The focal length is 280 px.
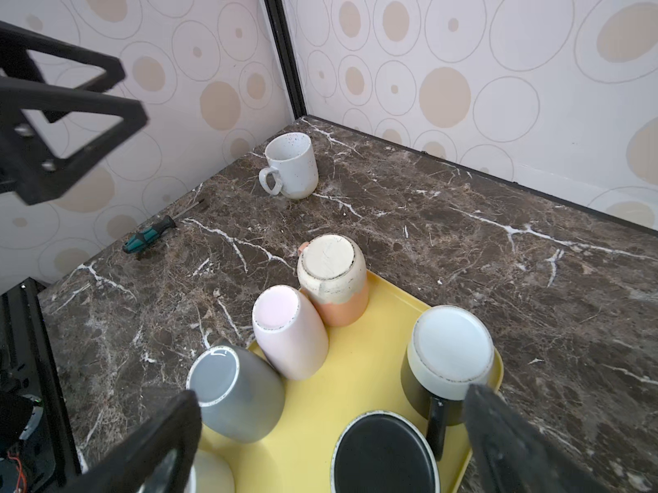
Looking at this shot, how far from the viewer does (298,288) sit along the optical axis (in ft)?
1.434

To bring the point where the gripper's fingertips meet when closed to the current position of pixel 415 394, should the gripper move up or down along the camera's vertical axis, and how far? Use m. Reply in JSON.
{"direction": "down", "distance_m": 0.092}

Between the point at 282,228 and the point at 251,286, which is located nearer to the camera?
the point at 251,286

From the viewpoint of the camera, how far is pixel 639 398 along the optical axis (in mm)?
280

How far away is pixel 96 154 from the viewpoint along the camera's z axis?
0.615 feet

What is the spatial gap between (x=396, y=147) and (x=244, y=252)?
396mm

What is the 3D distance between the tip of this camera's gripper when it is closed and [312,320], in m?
0.227

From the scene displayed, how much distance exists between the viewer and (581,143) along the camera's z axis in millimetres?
420

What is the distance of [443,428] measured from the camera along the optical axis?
0.800 ft

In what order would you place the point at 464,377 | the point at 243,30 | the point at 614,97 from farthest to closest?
the point at 243,30 > the point at 614,97 > the point at 464,377

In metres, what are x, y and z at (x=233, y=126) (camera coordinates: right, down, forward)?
(-0.252, -0.299, 0.734)

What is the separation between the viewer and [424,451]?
207mm

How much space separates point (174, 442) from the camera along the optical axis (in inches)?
3.17

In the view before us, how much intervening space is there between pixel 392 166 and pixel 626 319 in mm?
417

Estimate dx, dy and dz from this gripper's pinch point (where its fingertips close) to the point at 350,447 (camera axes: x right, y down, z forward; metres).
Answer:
(0.016, 0.099, 0.125)

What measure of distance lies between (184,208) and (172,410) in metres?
0.615

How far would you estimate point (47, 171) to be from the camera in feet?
0.574

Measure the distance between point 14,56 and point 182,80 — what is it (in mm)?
452

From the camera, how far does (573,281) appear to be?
366 millimetres

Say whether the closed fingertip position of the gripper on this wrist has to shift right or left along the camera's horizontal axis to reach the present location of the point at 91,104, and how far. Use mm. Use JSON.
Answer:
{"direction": "left", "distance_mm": 149}

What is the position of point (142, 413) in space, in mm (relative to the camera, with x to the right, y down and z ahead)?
(-241, 202, 362)

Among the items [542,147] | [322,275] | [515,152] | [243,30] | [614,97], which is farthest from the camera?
[243,30]

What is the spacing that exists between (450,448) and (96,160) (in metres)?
0.386

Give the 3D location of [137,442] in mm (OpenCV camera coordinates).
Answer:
(-47, 45, 69)

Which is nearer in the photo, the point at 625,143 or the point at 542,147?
the point at 625,143

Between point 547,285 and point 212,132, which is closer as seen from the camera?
point 547,285

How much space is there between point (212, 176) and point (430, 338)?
619 millimetres
